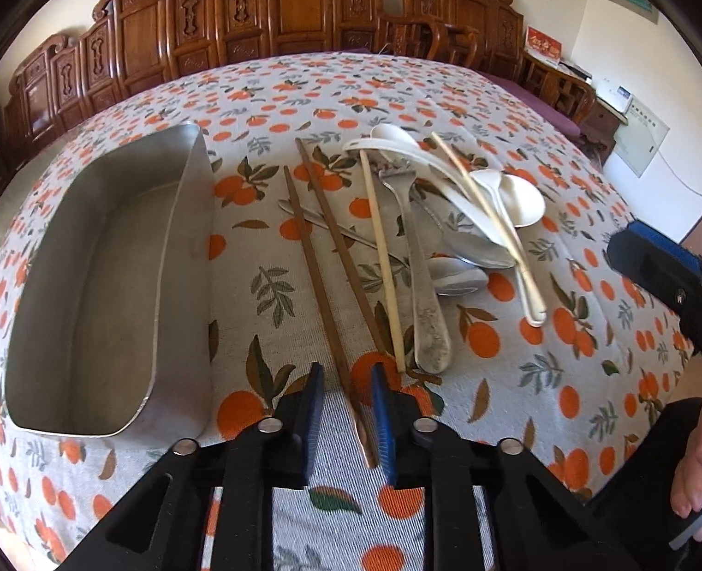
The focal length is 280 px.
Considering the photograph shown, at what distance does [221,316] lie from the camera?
0.142 metres

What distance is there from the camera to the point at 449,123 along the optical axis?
0.292 metres

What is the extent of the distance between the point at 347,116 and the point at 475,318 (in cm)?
25.2

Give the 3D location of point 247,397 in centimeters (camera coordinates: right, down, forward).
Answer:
(-4.9, 5.2, 12.0)

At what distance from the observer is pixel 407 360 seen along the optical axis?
0.445 ft

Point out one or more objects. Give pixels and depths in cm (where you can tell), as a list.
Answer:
- metal tray [95,282]
- metal fork [418,263]: 16.2 cm
- orange-print tablecloth [487,88]: 45.2 cm

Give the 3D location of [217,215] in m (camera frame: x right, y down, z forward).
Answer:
(-0.095, -0.051, 0.182)

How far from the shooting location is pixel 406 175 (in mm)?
190

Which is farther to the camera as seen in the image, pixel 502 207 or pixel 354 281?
pixel 502 207

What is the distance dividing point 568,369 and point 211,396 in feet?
0.678

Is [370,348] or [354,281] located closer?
[370,348]

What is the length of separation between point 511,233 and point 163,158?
0.270m

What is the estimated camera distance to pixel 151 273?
0.151m

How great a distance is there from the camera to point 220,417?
0.372 ft

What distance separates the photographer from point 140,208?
182mm

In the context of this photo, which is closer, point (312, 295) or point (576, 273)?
point (312, 295)

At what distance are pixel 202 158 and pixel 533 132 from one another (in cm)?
46.1

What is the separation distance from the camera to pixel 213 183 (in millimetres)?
194
